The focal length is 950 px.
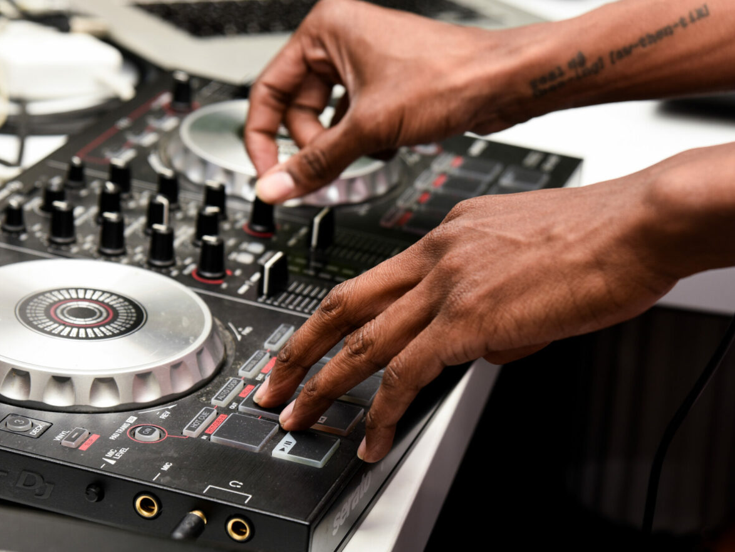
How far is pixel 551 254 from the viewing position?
51 centimetres

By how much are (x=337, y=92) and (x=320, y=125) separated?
0.37 metres

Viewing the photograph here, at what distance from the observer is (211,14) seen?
1.62m

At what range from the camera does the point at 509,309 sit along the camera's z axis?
1.71 feet

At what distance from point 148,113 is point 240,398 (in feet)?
1.76

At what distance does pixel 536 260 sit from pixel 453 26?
0.49 meters

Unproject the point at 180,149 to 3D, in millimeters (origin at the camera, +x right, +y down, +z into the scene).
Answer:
(-187, -126, 950)

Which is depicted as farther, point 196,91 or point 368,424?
point 196,91

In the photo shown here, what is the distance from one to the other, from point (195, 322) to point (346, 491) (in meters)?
0.18

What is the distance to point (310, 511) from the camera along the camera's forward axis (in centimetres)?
51

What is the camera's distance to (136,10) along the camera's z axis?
158 cm

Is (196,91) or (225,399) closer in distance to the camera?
(225,399)

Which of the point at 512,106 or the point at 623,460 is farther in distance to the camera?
the point at 623,460

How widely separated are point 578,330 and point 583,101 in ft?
1.52

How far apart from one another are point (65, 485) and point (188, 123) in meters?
0.53

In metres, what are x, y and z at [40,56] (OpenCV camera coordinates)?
(-0.42, -0.28, 1.21)

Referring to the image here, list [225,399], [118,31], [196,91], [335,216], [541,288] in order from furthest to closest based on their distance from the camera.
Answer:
1. [118,31]
2. [196,91]
3. [335,216]
4. [225,399]
5. [541,288]

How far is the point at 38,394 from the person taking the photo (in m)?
0.57

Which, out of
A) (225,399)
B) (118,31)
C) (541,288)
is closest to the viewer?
(541,288)

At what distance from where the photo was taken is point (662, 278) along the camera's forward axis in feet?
1.62

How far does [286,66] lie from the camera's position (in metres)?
0.98

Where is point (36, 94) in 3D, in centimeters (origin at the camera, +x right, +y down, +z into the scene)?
(-43, -23, 122)

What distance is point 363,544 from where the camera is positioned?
581 millimetres
